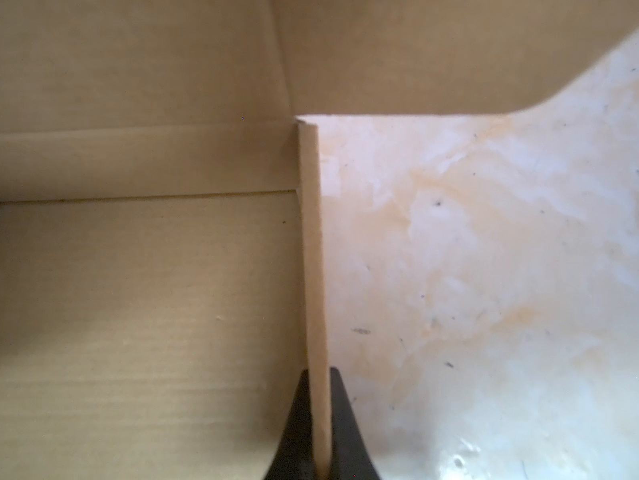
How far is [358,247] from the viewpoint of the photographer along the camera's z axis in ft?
0.375

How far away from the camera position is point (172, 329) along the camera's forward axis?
4.59 inches

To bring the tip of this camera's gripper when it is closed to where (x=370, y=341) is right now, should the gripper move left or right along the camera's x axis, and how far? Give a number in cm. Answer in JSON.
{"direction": "right", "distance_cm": 2.3}

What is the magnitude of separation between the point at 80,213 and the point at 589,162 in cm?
22.0

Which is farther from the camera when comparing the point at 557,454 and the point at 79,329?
the point at 79,329

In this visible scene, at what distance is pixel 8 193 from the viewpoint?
115 mm

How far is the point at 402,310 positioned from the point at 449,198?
1.85 inches

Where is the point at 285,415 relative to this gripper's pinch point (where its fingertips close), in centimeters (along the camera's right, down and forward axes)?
(-1.1, 1.7, 1.4)

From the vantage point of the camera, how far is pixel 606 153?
0.342 feet

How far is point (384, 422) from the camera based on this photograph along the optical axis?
4.14 inches

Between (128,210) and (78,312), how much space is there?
0.047 meters

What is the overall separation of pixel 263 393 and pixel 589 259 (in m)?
0.134

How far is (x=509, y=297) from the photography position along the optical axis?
10.4cm

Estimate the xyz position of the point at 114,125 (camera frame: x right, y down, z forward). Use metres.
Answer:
(-0.054, -0.028, 0.069)

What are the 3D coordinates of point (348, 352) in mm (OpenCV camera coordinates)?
(12, 42, 110)

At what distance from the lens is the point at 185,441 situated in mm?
111

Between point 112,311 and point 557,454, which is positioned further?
point 112,311

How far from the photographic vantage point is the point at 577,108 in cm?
10.8

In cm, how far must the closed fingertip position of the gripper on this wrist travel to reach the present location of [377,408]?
3.0

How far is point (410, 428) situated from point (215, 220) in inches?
4.42

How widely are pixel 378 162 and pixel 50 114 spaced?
105 mm

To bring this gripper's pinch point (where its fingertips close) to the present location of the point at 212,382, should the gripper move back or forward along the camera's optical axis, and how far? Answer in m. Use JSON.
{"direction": "forward", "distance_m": 0.018}

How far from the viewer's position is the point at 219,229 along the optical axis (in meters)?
0.121

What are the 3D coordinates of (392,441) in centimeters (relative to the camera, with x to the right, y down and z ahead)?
(2.8, 7.2, 10.4)
